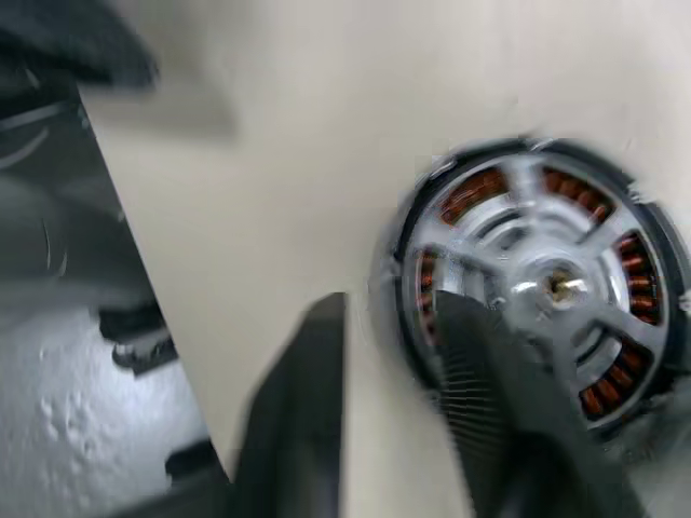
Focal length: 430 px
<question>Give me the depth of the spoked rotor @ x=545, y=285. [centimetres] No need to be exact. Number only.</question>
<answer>12</answer>
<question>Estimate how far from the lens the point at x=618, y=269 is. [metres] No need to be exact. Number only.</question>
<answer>0.13</answer>
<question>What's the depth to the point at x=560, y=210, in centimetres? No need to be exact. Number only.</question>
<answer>12</answer>
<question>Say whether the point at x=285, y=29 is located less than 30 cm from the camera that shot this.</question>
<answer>Yes.</answer>
